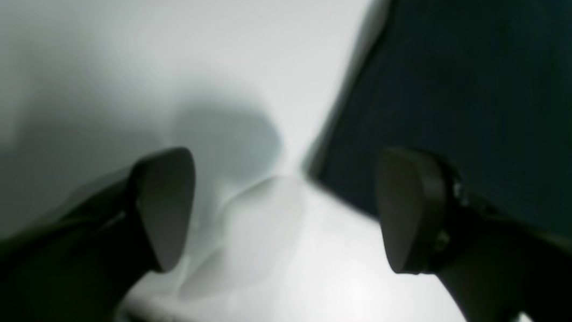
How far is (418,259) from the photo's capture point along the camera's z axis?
7.6 cm

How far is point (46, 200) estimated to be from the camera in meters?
0.117

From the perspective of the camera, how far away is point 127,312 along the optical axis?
120mm

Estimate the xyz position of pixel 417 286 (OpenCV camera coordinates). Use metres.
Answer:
(0.076, 0.073, 0.166)

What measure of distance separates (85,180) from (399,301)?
0.167m

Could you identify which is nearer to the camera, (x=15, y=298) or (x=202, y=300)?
(x=15, y=298)

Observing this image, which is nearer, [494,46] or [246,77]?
[246,77]

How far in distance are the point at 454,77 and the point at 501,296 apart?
0.184 m

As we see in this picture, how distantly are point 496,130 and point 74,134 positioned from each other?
25.9cm

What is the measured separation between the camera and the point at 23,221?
113 millimetres

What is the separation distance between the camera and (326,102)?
165 millimetres

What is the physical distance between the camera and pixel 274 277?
0.461 ft

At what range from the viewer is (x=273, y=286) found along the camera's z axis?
14.0 centimetres

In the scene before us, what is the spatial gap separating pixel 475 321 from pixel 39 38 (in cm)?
18.7

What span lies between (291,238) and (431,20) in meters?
0.178

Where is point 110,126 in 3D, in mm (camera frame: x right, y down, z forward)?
(-77, -15, 129)

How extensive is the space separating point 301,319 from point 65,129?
137mm

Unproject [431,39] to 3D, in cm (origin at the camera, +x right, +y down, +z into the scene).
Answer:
(10.1, -8.4, 20.2)

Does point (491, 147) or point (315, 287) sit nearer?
point (315, 287)

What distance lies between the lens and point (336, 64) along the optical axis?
0.171m

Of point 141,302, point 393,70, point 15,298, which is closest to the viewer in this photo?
point 15,298

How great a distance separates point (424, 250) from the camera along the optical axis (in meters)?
0.074

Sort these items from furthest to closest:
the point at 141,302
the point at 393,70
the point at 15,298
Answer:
the point at 393,70
the point at 141,302
the point at 15,298
